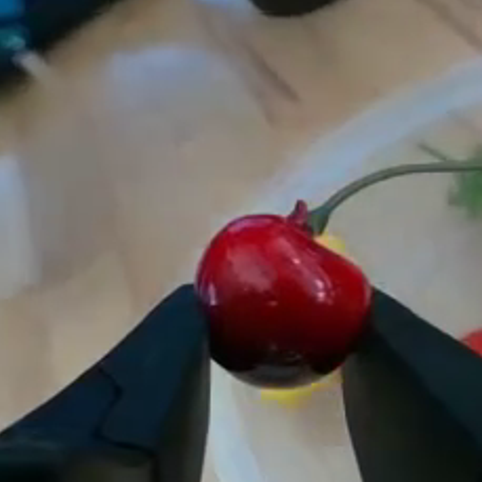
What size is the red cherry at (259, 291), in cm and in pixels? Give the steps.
Real size: about 2.4 cm
Edge pixels: (206, 246), (343, 361)
Size in the image = sqrt((343 - 206)^2 + (361 - 246)^2) = 179 px
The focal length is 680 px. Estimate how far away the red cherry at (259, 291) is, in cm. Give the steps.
Depth = focal length * real size / size in the image = 680 * 2.4 / 179 = 9.1 cm
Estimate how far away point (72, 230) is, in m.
0.359
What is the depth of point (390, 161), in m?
0.291
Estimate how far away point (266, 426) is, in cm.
24.9
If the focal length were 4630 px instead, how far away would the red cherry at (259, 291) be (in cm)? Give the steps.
Depth = focal length * real size / size in the image = 4630 * 2.4 / 179 = 62.1 cm
